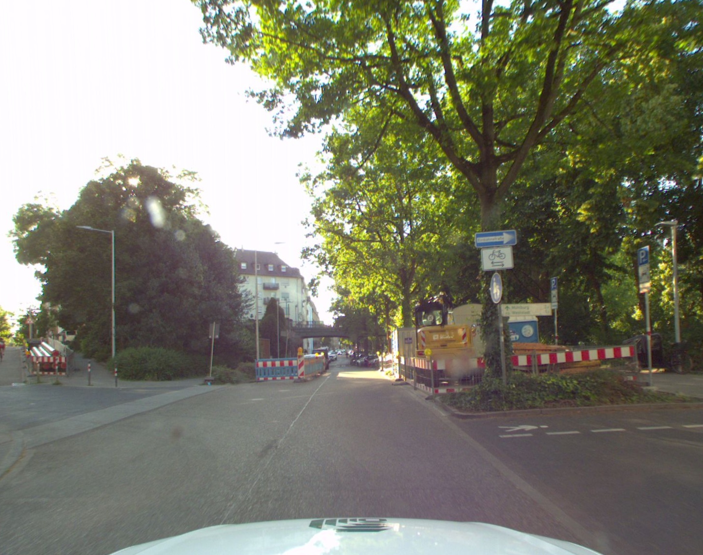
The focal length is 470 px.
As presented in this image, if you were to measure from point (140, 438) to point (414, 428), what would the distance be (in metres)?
4.79

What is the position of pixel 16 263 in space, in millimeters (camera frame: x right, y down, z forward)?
(-34825, -1301, 48821)

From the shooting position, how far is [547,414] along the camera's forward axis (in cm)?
850

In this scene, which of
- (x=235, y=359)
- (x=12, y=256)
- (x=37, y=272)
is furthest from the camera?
(x=12, y=256)

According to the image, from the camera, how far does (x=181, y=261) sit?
27180mm

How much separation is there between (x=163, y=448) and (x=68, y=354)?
23426mm

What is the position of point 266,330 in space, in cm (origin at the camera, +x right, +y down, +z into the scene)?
(-979, 600, 5299)

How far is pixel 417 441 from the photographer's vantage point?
6.87 metres

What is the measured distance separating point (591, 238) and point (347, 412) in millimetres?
14286

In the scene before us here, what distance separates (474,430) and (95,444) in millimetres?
6286

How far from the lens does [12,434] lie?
8205 mm

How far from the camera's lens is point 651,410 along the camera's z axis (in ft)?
27.6

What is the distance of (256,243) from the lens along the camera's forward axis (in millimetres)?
25757

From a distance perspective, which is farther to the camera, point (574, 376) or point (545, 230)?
point (545, 230)

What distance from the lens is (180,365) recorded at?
23.7 m

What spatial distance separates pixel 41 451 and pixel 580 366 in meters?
12.2

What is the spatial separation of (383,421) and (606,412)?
399 centimetres

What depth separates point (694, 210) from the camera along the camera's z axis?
56.1 ft

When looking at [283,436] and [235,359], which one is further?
[235,359]

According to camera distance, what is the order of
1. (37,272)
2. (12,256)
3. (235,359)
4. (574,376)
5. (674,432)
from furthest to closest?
(12,256) → (235,359) → (37,272) → (574,376) → (674,432)

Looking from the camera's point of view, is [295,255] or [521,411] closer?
[521,411]

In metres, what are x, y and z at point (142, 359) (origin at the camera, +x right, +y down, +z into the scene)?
(-9.98, 3.87, 21.97)

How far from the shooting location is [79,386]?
18498mm
